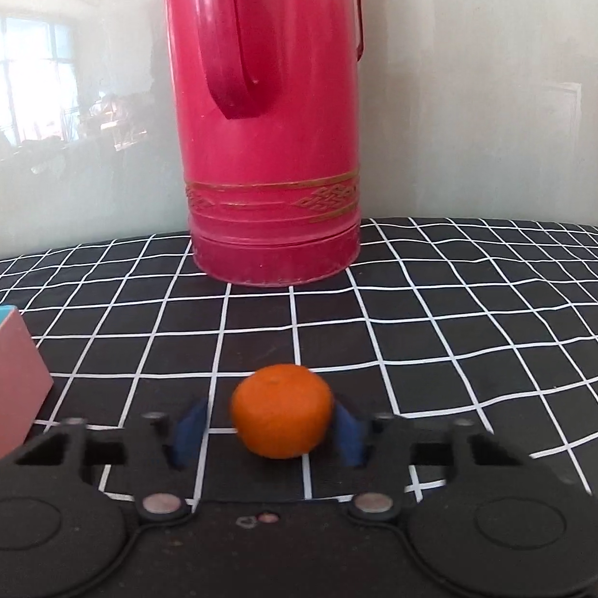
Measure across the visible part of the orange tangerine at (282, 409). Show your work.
True span ~ 3.6 cm
Edges: (262, 368), (304, 453)
Span in the image = sqrt((304 - 262)**2 + (453 - 368)**2) = 95 px
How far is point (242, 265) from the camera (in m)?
0.26
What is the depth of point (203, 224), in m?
0.27
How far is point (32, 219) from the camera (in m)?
0.37
